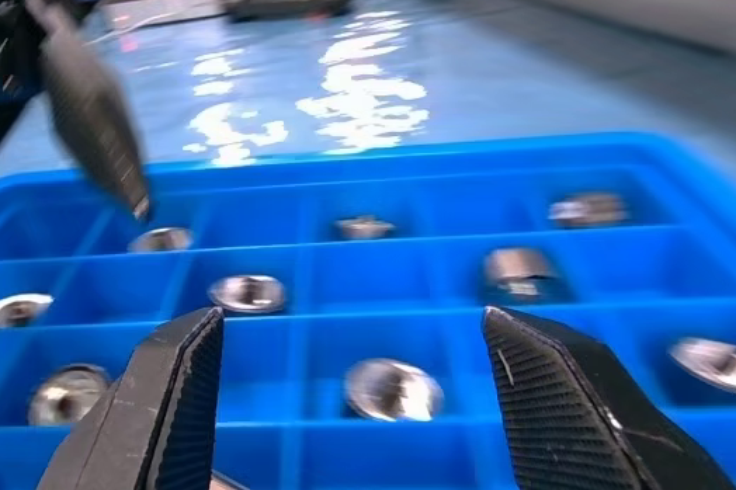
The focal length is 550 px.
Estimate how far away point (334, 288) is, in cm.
24.2
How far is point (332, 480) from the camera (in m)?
0.168
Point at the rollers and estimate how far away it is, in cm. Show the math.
Location: (389, 388)
Edge pixels: (344, 389), (441, 389)
Size in pixels = 441 - 344 = 97 px
Real size ~ 3.3 cm
Distance = focal length * real size / size in pixels = 550 * 3.3 / 97 = 18.7 cm
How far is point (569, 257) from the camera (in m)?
0.220
